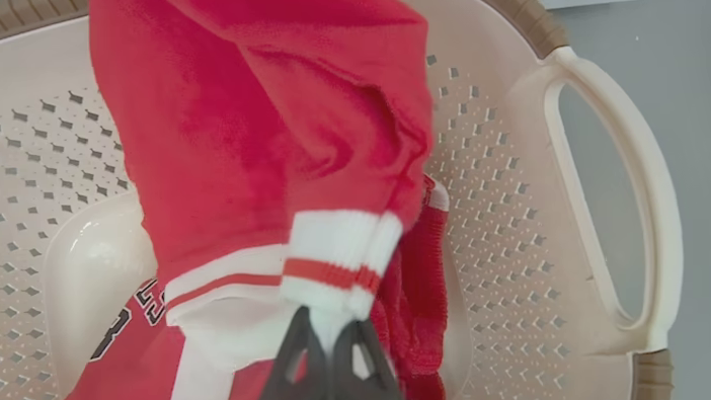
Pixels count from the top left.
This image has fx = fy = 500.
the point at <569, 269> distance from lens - 19.7 centimetres
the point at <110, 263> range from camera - 27.2 centimetres
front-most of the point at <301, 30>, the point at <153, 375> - the point at <301, 30>
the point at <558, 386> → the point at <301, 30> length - 17.2 centimetres
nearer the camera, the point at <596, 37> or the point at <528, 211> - the point at <528, 211>
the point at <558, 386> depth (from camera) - 19.7 centimetres
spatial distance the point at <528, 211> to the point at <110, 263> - 22.1 centimetres
